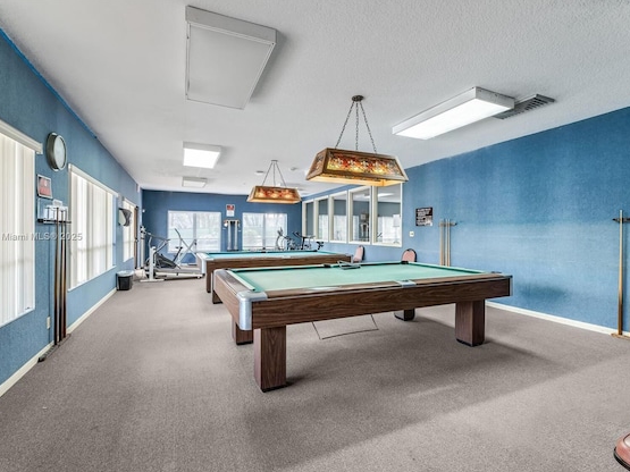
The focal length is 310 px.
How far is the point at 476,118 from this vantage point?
3646mm

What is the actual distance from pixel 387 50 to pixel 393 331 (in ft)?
9.91

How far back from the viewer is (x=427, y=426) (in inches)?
77.6

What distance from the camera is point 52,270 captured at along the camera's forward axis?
301 centimetres

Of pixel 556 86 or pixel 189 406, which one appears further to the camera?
pixel 556 86

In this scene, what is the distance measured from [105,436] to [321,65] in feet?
10.2

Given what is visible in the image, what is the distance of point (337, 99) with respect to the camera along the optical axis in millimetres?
3337

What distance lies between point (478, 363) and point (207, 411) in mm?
2424

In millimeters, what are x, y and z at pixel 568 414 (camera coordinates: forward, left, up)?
(2144, -1696, -1205)

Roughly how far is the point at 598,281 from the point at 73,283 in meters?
6.63

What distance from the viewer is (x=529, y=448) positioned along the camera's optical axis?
1798 mm

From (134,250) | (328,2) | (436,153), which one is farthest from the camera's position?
(134,250)

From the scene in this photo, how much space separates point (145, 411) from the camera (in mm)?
2013

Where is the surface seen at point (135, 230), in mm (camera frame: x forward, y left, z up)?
(9291, 5653, 160)

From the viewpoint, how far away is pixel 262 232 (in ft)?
40.9

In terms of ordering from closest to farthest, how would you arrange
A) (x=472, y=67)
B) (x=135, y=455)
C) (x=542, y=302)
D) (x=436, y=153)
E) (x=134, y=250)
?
1. (x=135, y=455)
2. (x=472, y=67)
3. (x=542, y=302)
4. (x=436, y=153)
5. (x=134, y=250)

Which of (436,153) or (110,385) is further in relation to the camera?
(436,153)

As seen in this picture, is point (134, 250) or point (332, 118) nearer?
point (332, 118)

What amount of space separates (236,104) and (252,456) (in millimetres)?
2954

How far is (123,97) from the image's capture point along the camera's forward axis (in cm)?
322

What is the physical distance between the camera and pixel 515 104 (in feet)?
11.6

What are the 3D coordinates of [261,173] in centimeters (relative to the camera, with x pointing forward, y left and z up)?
(746, 134, 155)

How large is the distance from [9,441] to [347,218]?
838 cm
